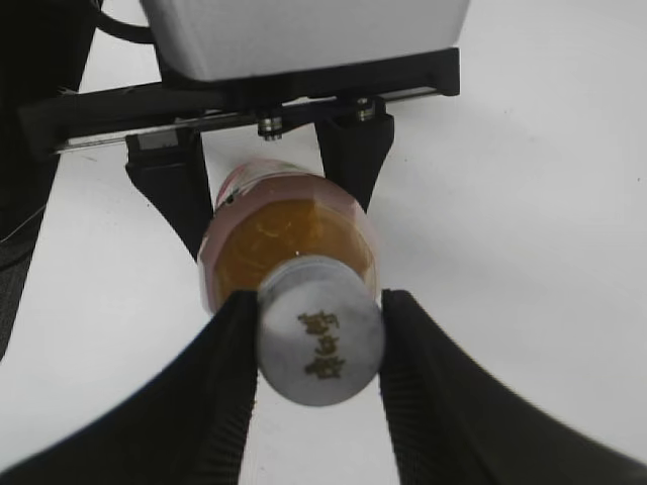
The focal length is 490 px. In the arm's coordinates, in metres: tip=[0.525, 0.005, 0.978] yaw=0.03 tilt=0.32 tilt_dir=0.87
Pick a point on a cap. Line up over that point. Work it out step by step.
Cap: at (321, 345)
Spot straight below the gripper: (321, 328)
Error right in the image ≈ -0.004 m
Error up in the image ≈ 0.003 m
Image right, in the arm's axes = (cos(yaw), sin(yaw)) = (cos(0.03), sin(0.03)) = (1.000, 0.030)
Image up, in the arm's axes = (-sin(yaw), cos(yaw)) = (-0.030, 1.000)
Move = error right × image right + error up × image up = -0.004 × (1.000, 0.030) + 0.003 × (-0.030, 1.000) = (-0.004, 0.003) m
Goal = tip + move = (0.525, 0.005) + (-0.004, 0.003) = (0.521, 0.008) m
Length of the move = √((-0.004)² + 0.003²) = 0.005 m
Lined up already (within 0.02 m)? 0.005 < 0.02, so yes
